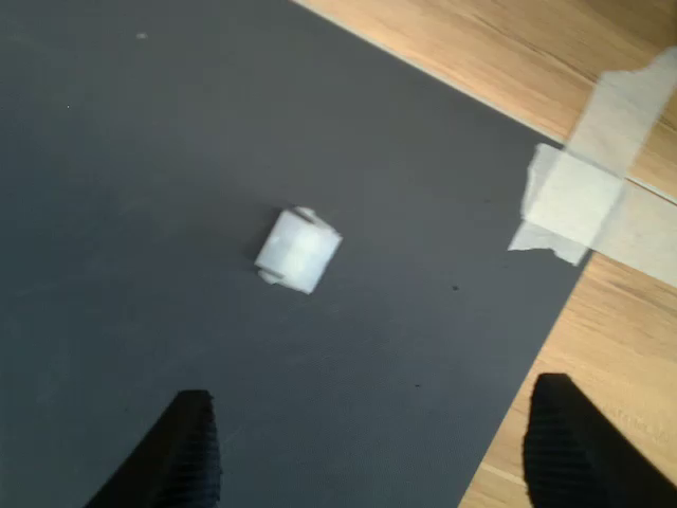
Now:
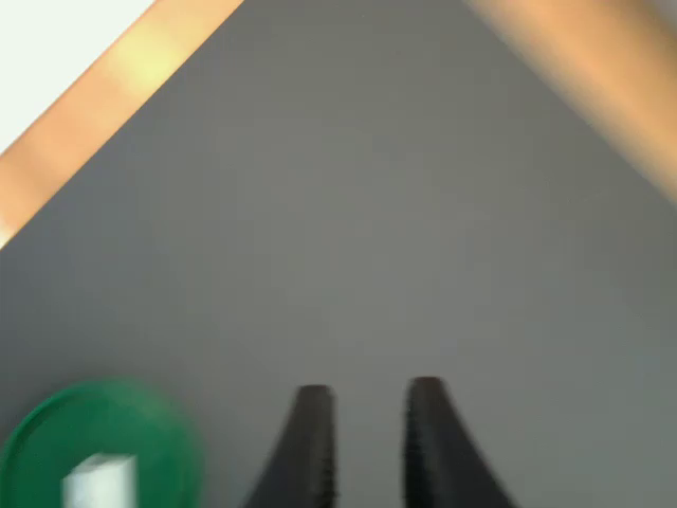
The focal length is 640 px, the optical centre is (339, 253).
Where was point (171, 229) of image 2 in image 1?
out of view
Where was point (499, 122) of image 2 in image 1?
out of view
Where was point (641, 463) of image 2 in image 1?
[245, 385]
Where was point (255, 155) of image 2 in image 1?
out of view
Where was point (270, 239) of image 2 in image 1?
out of view
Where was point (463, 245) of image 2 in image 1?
out of view
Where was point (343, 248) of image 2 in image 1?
out of view
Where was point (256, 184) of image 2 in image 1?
out of view
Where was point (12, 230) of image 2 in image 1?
out of view
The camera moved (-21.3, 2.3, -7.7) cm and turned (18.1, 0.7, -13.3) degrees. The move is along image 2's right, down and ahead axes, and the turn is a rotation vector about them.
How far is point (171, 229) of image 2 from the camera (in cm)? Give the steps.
Match in image 1: out of view, so can't triangulate
Estimated depth ≈ 29.9 cm
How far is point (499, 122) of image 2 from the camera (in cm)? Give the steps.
Match in image 1: out of view, so can't triangulate
Estimated depth ≈ 32.1 cm
